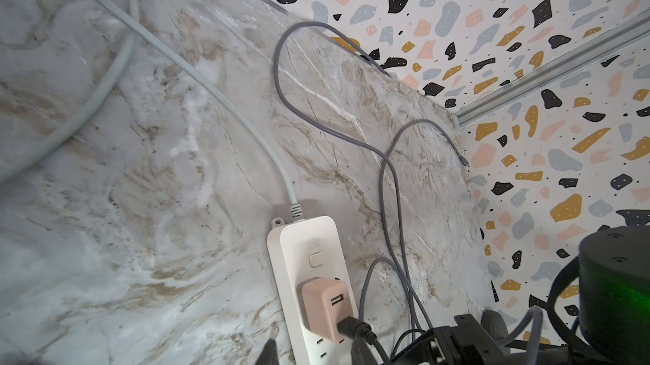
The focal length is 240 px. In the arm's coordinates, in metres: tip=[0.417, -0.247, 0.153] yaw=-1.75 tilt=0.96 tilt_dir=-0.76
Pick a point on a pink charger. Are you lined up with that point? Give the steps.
Pink charger: at (325, 308)
Spot straight below the gripper: (213, 321)
Error right in the picture ~ 0.065 m
Error up in the picture ~ 0.009 m
Picture right, in the arm's axes = (cos(yaw), sin(yaw)) = (cos(-1.75), sin(-1.75)) = (-0.178, -0.984)
Picture up, in the arm's axes = (-sin(yaw), cos(yaw)) = (0.984, -0.178)
Move = error right * picture right + error up * picture up = 0.065 * (-0.178, -0.984) + 0.009 * (0.984, -0.178) = (-0.003, -0.066) m
Goal = tip + move = (0.417, -0.247) + (-0.003, -0.066) = (0.414, -0.313) m
Length of the move = sqrt((-0.003)**2 + (-0.066)**2) = 0.066 m
Lined up (within 0.02 m)? 0.066 >= 0.02, so no
